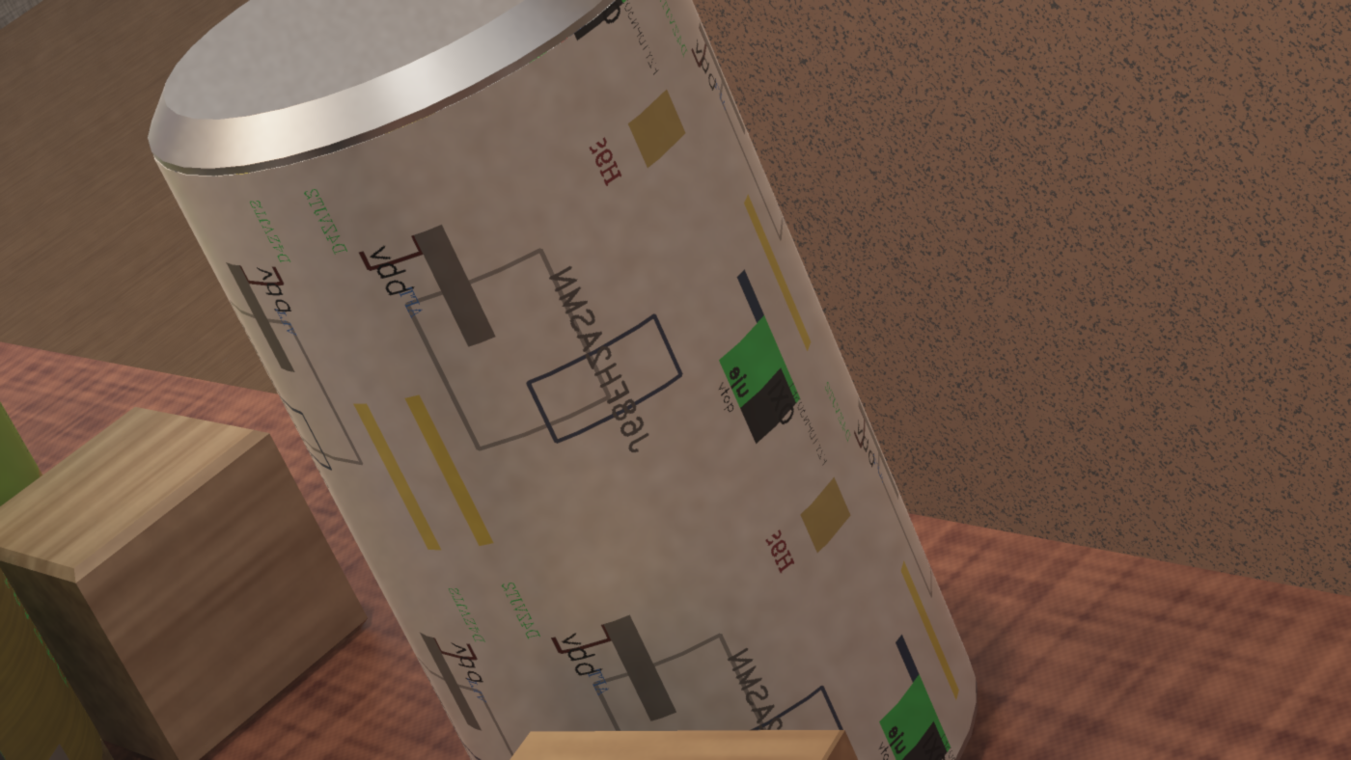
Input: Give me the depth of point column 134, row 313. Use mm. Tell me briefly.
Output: The camera is 2894 millimetres from point column 134, row 313.
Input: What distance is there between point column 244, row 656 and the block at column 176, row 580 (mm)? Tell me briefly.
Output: Roughly 19 millimetres.
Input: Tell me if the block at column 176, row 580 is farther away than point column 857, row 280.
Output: No
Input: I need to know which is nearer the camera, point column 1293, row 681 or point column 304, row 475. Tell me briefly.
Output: Point column 1293, row 681 is nearer.
